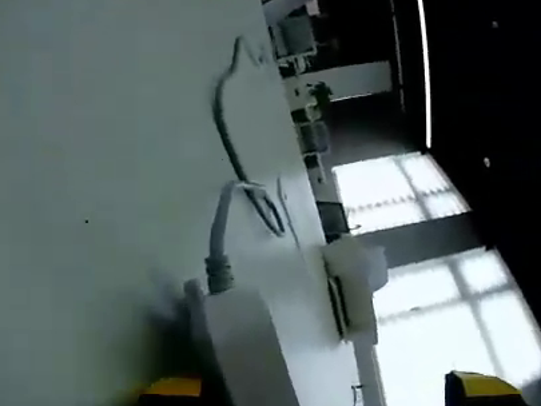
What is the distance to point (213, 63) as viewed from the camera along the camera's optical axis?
257 mm

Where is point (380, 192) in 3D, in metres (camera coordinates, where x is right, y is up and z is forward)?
(1.565, 0.170, 3.830)

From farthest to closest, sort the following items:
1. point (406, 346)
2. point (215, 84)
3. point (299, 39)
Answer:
point (299, 39) → point (406, 346) → point (215, 84)

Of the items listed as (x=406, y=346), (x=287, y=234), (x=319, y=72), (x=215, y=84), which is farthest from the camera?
(x=319, y=72)

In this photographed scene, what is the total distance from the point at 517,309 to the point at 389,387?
159.3 cm

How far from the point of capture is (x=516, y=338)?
1.665 meters

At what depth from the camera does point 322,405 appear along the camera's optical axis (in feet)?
1.130

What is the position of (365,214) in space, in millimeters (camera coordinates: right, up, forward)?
(1266, -139, 3609)

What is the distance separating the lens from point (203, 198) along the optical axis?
0.188 m

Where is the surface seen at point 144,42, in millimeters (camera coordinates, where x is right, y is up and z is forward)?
(-80, 98, 137)

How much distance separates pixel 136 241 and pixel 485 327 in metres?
2.996

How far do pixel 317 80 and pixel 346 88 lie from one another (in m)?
0.617

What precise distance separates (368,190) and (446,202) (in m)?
1.171

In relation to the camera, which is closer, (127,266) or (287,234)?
(127,266)

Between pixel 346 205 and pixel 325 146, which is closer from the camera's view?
pixel 325 146

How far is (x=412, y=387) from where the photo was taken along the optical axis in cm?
183.2

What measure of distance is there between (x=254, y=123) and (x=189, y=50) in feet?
0.634

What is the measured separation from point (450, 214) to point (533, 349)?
80.70 inches

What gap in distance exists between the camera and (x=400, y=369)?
2010 mm

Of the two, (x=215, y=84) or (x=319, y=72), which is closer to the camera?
(x=215, y=84)

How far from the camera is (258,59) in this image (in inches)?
19.98

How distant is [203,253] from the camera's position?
0.551 feet

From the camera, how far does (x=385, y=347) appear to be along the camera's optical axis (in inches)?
87.55
